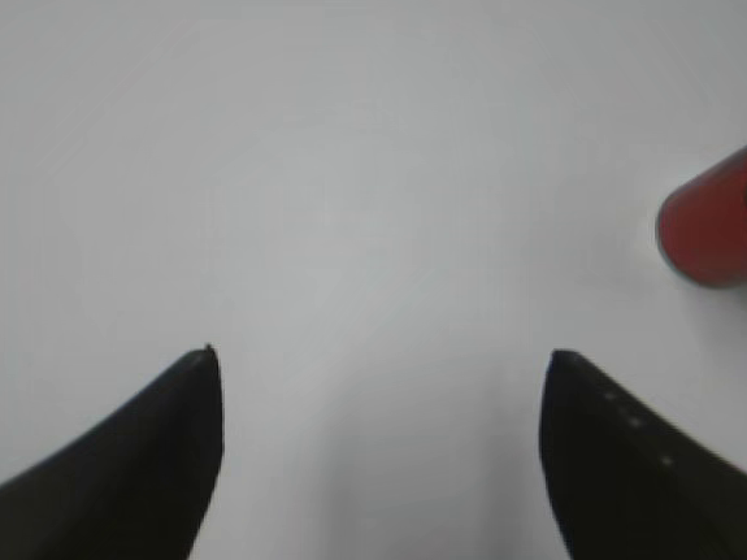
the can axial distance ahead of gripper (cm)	15.1
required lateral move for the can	right
